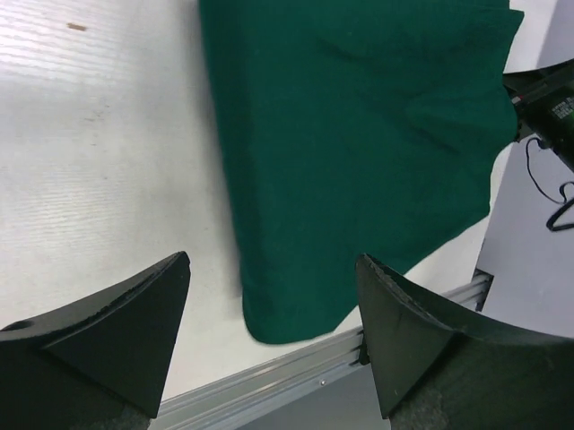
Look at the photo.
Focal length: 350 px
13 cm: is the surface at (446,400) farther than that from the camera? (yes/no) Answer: no
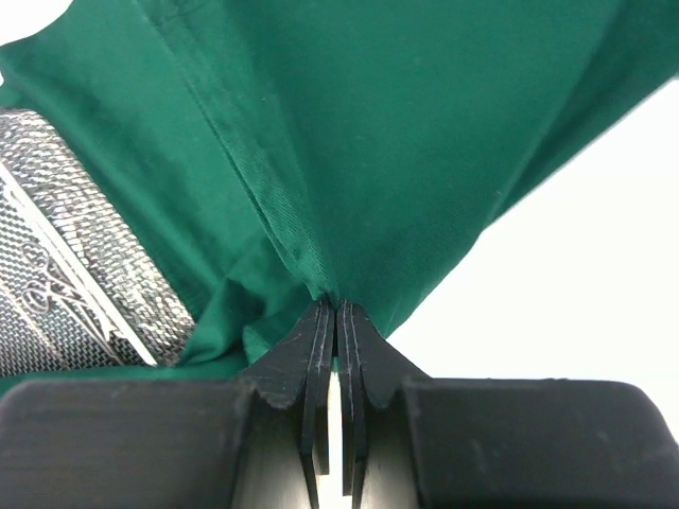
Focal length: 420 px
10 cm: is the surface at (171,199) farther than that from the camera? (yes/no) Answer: yes
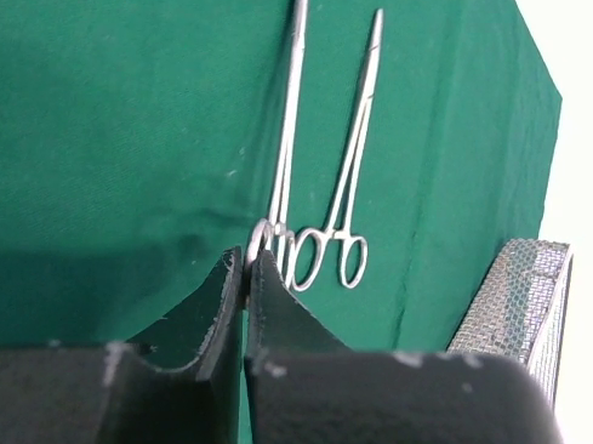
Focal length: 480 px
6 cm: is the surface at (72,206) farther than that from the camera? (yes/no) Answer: yes
